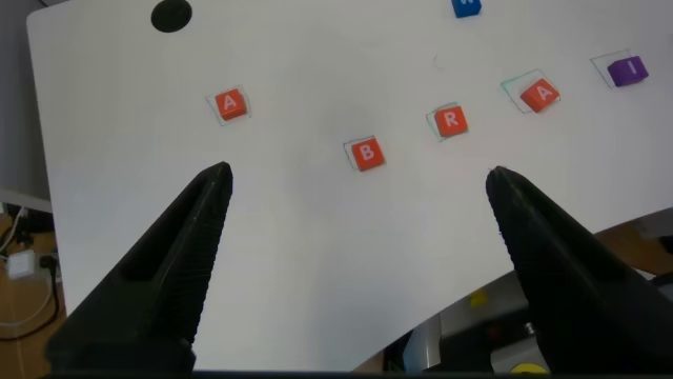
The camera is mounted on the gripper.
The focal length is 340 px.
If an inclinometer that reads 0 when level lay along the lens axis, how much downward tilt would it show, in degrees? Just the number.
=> 75
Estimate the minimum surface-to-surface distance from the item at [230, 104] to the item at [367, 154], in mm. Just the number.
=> 140
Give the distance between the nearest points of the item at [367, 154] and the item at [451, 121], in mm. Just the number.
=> 76
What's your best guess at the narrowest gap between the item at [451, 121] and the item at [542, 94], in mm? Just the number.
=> 83
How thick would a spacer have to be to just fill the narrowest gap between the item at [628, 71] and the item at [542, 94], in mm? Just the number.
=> 81
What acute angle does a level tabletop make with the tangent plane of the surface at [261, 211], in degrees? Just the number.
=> 0
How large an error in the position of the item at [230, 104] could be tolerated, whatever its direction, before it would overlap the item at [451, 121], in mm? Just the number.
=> 229
